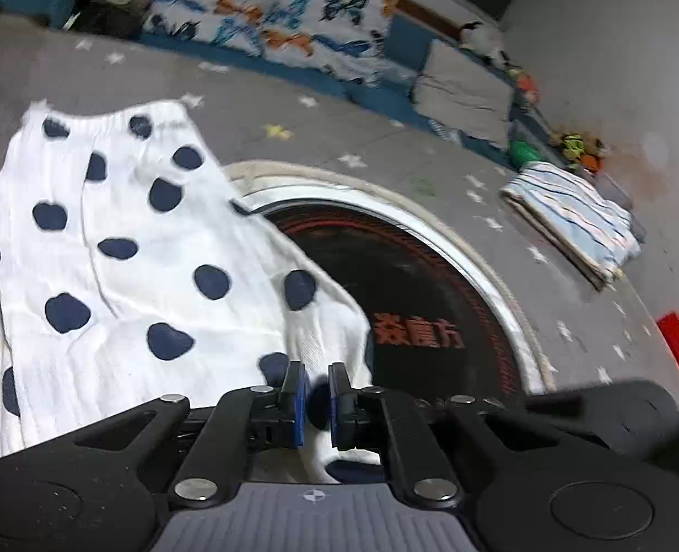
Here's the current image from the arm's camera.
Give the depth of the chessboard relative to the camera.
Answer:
Chessboard not found.
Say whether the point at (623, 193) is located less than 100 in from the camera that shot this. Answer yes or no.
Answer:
Yes.
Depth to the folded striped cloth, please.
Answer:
19.4 in.
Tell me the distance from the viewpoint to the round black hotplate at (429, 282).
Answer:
11.9 in.
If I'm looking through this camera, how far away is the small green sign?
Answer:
Not found.
